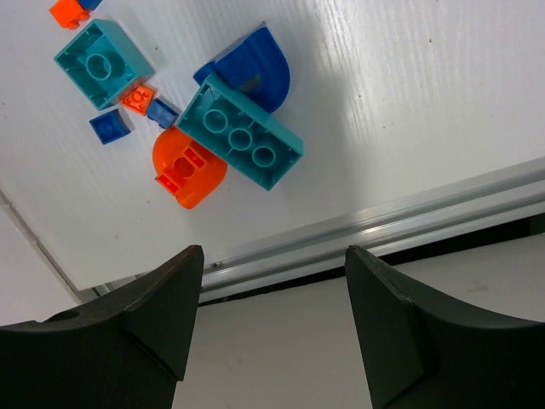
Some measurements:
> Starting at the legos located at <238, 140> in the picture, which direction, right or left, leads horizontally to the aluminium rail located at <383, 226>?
right
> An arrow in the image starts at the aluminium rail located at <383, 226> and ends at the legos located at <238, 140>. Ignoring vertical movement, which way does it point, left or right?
left
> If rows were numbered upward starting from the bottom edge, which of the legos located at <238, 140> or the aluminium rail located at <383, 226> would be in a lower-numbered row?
the aluminium rail
